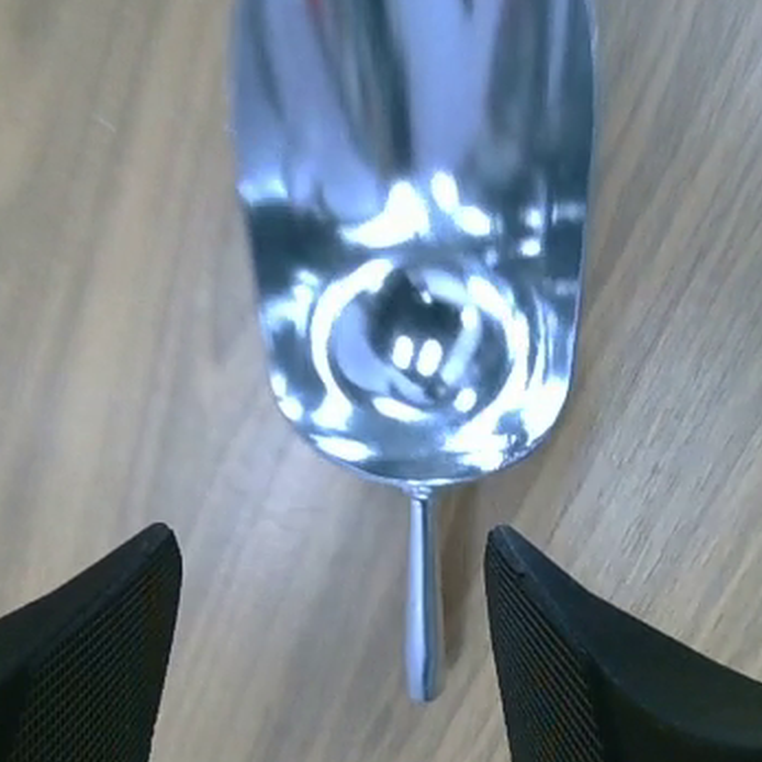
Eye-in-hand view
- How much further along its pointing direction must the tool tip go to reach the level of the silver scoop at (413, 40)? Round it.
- Close to 9 centimetres.
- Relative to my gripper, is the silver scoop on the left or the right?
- Confirmed: right.
